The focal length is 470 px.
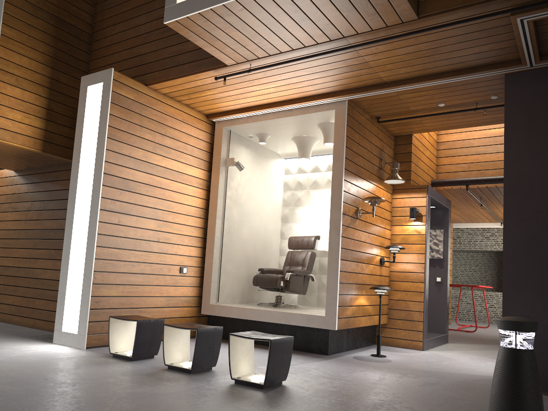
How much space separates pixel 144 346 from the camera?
4555 mm

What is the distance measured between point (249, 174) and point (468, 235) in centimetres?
898

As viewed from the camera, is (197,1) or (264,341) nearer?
(197,1)

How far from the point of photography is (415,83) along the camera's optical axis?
502cm

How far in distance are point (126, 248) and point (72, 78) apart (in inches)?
98.0

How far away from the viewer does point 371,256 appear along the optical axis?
20.6 ft

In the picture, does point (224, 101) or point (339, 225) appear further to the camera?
point (224, 101)

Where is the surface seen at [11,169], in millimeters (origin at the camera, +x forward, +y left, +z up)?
(7025, 3890, 879)

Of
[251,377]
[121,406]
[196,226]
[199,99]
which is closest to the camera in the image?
[121,406]

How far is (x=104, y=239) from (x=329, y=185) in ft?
12.0

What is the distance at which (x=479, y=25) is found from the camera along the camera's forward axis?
3.96 meters

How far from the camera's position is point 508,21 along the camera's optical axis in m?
3.88

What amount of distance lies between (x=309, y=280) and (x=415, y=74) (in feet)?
10.6

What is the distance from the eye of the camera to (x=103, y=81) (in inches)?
210

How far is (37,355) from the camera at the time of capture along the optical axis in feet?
14.8

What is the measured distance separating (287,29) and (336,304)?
2928mm

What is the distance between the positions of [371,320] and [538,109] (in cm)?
316

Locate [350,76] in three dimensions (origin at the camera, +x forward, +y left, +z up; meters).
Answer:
(5.08, -0.82, 1.64)

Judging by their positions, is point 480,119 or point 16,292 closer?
point 480,119

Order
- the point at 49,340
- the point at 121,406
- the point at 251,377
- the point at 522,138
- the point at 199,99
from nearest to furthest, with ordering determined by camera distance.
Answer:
the point at 121,406, the point at 251,377, the point at 522,138, the point at 49,340, the point at 199,99

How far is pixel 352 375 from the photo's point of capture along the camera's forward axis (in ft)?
14.5

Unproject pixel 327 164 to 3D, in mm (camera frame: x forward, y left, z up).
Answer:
(7562, -849, 1040)

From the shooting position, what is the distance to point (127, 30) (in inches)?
237
